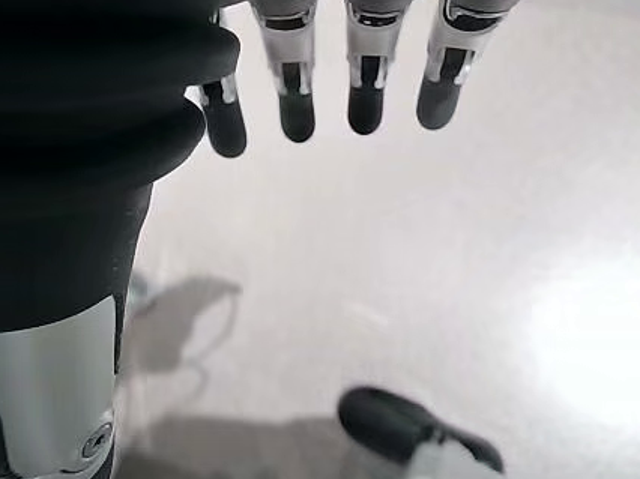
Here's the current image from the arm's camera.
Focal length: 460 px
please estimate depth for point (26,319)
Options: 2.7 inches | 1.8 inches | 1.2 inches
2.7 inches
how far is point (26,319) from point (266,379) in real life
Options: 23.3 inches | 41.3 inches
23.3 inches
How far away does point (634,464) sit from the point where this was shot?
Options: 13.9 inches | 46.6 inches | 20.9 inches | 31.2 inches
20.9 inches
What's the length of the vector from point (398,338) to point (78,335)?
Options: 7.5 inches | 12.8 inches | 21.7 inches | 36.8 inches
21.7 inches
